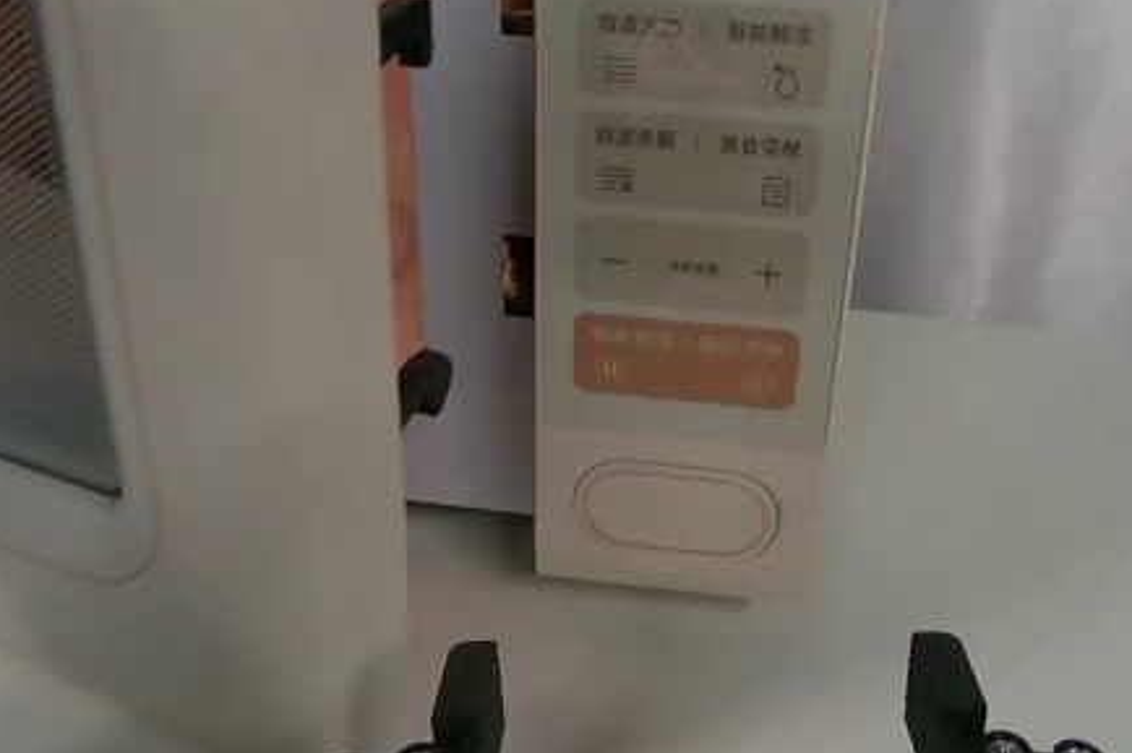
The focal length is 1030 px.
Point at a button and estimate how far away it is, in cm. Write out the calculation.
Pixel: (642, 504)
Edges: (574, 497), (779, 519)
Size in the image = √((779 − 574)² + (519 − 497)²) = 206 px
True size ≈ 5.8 cm
Distance = focal length × true size / size in the image = 1030 × 5.8 / 206 = 29.0 cm
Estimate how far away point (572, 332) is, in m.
0.270
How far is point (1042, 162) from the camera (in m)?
0.580
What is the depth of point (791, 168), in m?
0.246
